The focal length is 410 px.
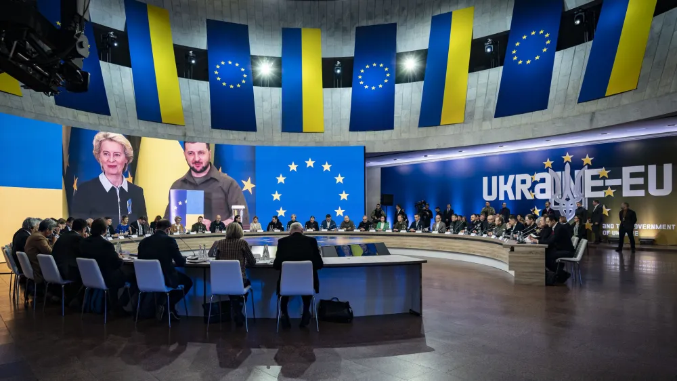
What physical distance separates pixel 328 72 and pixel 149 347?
1189cm

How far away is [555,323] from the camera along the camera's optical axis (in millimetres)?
4246

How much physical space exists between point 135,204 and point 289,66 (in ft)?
21.4

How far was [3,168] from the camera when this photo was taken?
338 inches

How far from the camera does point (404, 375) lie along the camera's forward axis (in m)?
2.95

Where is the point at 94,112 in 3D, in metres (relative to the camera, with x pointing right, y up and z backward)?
(-6.55, 2.08, -10.91)

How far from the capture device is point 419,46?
13086 millimetres

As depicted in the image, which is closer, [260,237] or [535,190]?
[260,237]

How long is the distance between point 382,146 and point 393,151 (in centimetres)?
42

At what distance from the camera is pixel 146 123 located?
12.1m

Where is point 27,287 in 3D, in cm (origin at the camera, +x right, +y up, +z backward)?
(-424, -132, -554)

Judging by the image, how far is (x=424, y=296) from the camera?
5.67m

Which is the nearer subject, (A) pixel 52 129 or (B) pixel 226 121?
(A) pixel 52 129

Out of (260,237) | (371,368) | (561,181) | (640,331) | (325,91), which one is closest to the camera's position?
(371,368)

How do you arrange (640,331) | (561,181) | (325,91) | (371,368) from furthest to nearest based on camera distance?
(325,91) > (561,181) > (640,331) > (371,368)

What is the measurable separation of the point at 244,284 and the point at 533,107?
32.1 ft

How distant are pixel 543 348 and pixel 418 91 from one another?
1078 cm

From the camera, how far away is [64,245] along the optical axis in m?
4.95

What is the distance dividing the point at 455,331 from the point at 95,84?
36.6 ft

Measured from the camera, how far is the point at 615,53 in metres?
9.44

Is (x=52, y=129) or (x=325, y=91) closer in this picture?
(x=52, y=129)

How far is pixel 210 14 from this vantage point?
13.0m

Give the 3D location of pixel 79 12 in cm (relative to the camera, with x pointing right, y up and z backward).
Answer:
(-310, 212, -486)
